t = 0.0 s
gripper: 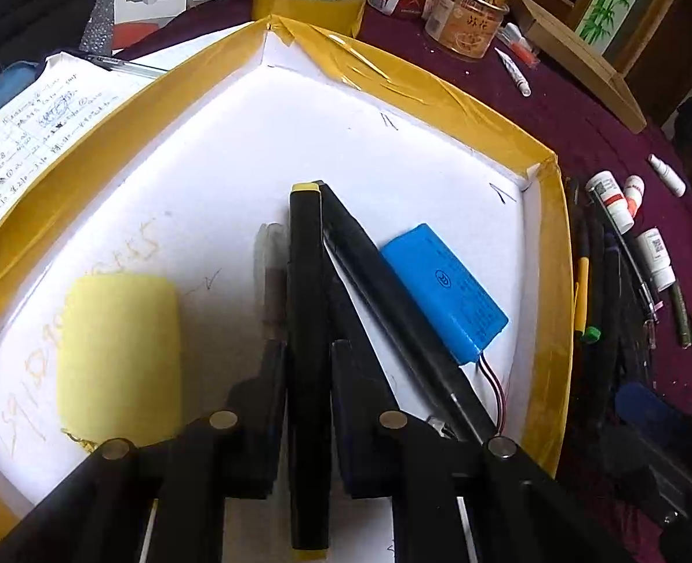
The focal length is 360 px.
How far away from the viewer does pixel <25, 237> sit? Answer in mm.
101mm

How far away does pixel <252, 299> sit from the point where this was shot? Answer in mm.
147mm

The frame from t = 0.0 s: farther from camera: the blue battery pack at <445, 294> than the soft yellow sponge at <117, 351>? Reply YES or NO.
YES

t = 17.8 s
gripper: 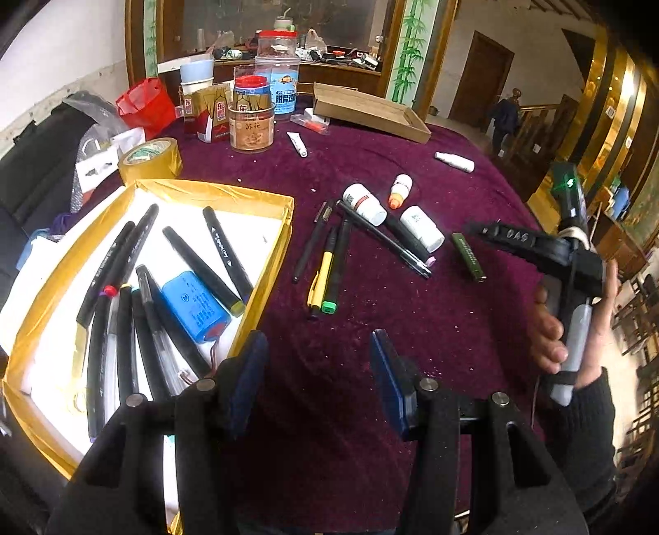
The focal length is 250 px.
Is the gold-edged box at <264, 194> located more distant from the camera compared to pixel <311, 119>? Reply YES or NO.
NO

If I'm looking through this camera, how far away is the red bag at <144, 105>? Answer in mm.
708mm

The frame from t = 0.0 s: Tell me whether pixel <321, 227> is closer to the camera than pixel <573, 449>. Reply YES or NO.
YES

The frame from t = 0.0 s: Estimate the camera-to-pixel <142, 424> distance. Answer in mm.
100mm

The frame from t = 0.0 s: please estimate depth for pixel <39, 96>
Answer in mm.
161mm

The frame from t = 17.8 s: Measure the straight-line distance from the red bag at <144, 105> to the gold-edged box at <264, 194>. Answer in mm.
1005mm

